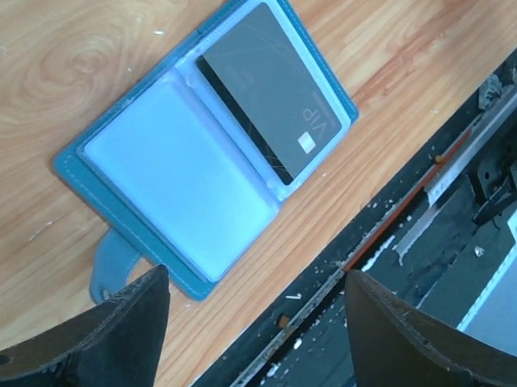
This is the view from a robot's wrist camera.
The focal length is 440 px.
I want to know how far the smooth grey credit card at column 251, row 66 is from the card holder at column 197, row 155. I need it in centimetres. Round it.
6
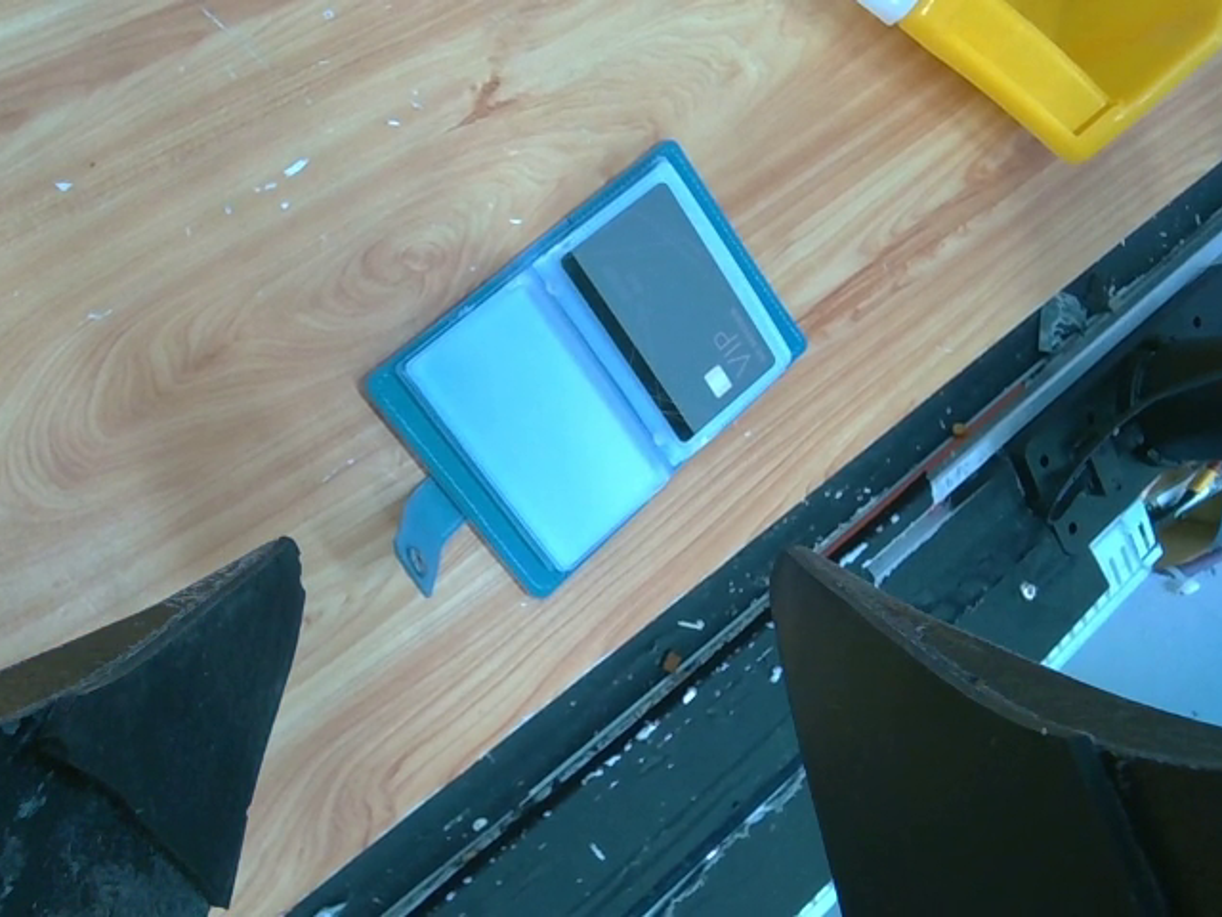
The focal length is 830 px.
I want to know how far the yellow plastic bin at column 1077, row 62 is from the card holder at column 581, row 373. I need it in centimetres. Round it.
30
